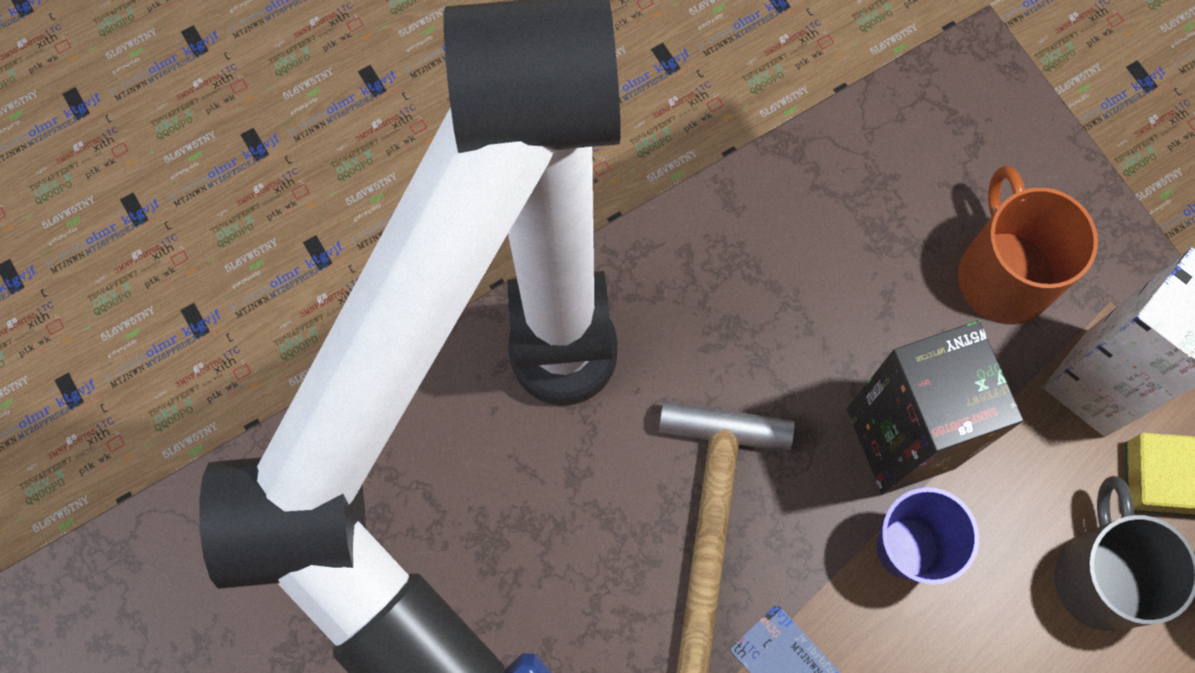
Q1. Could you estimate how far the mug at (1031,248) is from the camera? Answer in inches. Format: JSON
A1. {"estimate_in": 46.8}

Q2. camera to the hammer at (714,509) distance pls
Answer in inches. Format: JSON
A2. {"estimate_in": 43.6}

Q3. Q: distance between the box at (1133,354) and the mug at (1031,248)? Answer in inches. Format: JSON
A3. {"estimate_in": 8.3}

